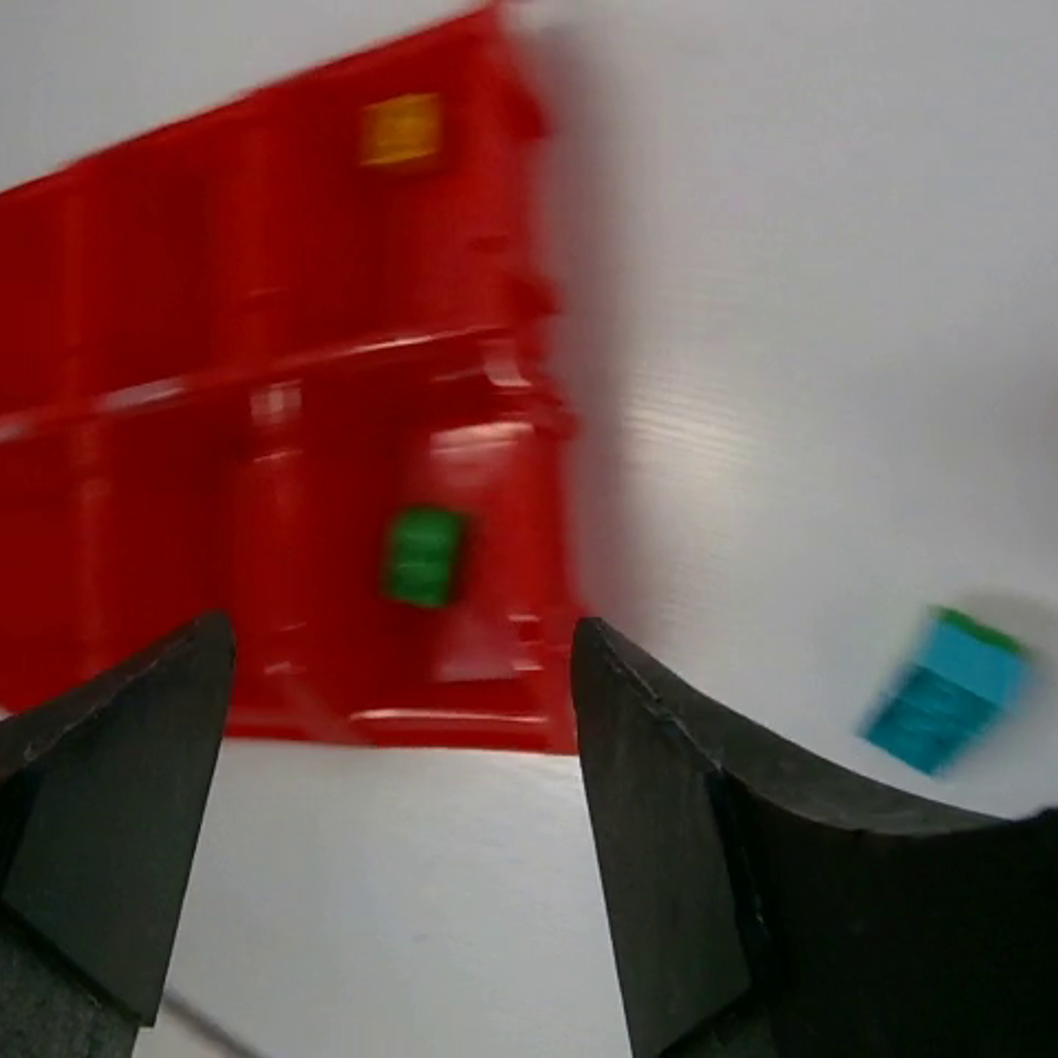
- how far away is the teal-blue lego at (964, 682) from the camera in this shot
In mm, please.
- 282 mm
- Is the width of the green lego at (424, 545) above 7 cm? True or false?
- false
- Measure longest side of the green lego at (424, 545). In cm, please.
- 4.6 cm
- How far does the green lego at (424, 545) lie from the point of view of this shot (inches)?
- 15.9 in
